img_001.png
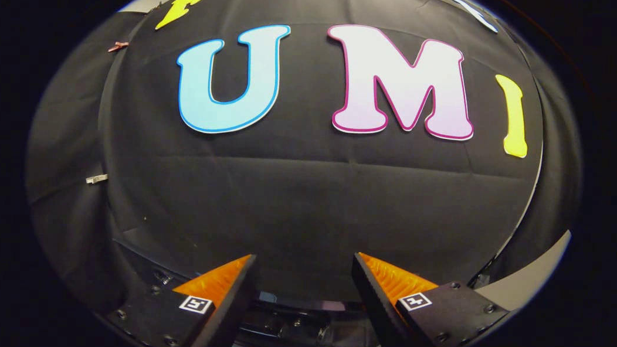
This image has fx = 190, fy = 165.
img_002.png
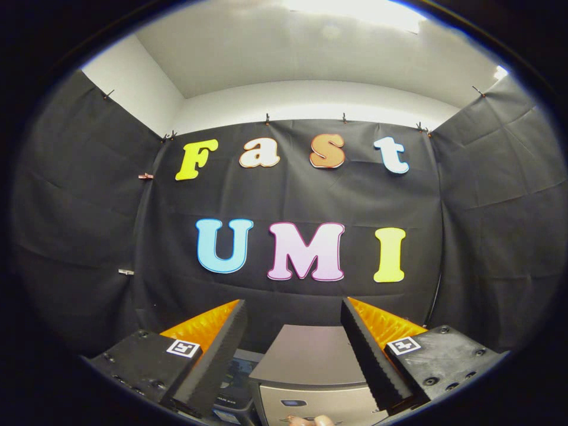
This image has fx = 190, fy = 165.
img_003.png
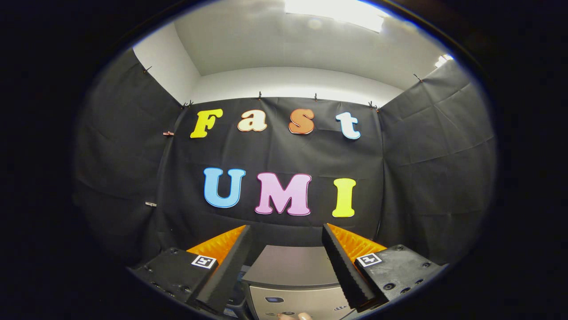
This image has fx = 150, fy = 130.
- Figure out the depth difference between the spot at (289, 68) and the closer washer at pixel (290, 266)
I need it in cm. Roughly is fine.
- 174 centimeters.
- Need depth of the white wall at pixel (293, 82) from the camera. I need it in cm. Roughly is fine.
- 191 centimeters.
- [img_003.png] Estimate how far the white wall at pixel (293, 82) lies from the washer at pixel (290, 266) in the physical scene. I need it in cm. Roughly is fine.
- 242 centimeters.
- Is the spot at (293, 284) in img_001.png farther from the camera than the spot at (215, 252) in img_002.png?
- No.
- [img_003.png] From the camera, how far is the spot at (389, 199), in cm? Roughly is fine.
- 80 centimeters.
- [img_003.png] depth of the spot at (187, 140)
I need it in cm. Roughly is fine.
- 103 centimeters.
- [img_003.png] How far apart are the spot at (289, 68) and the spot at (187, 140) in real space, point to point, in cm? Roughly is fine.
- 223 centimeters.
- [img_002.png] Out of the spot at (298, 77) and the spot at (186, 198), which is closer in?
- The spot at (186, 198).
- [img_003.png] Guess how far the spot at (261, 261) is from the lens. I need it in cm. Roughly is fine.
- 35 centimeters.
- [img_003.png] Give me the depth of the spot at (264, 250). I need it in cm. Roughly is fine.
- 44 centimeters.
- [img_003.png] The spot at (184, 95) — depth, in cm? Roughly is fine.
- 169 centimeters.
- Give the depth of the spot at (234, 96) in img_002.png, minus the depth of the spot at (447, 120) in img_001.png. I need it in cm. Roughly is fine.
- 172 centimeters.
